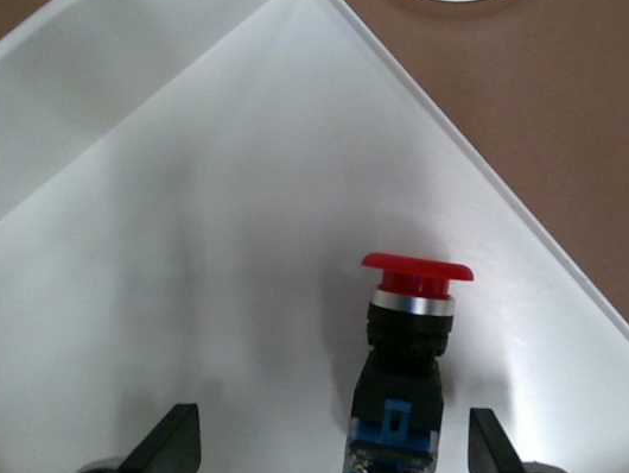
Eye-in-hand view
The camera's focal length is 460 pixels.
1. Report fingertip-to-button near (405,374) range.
It's 0.032 meters.
